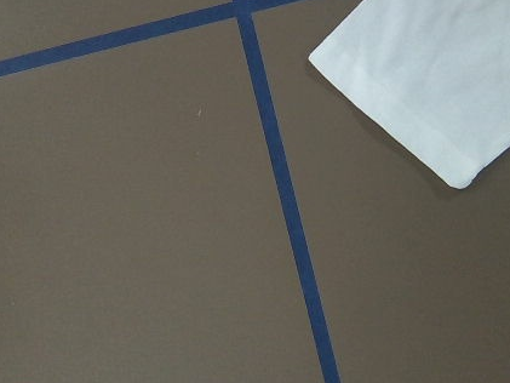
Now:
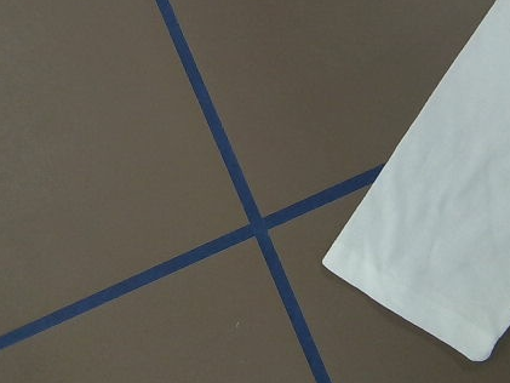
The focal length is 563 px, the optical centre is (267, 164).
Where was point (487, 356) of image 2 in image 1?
[467, 185]
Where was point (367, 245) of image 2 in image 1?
[363, 47]
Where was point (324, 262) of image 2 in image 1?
[310, 58]
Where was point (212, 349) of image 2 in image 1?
[167, 135]
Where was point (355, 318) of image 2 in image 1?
[333, 125]
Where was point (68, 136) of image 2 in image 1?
out of view
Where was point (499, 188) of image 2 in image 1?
out of view
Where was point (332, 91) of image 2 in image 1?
out of view
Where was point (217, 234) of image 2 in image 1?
[193, 7]
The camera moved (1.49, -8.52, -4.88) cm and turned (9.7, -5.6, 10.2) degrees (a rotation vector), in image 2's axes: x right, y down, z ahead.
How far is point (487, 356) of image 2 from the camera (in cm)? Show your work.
Same point in image 1: (467, 185)
Lens distortion: small
Without the rotation = (467, 185) rotated by (-9.7, 5.6, -10.2) degrees = (544, 241)
Parallax in y = 241 - 356 = -115 px
Pixels from centre = 241 - 164 = 77 px
Depth = (focal length · move down - pixels from centre · move ahead) / parallax = (563 · (-8.52) - 77 · (-4.88)) / (-115) = (-4796.76 - (-375.76)) / (-115) = -4421 / (-115) = 38.4 cm
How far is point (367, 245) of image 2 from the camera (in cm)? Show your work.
Same point in image 1: (363, 47)
Lens distortion: small
Without the rotation = (363, 47) rotated by (-9.7, 5.6, -10.2) degrees = (404, 122)
Parallax in y = 122 - 245 = -123 px
Pixels from centre = 122 - 164 = -42 px
Depth = (focal length · move down - pixels from centre · move ahead) / parallax = (563 · (-8.52) - (-42) · (-4.88)) / (-123) = (-4796.76 - 204.96) / (-123) = -5001.72 / (-123) = 40.7 cm
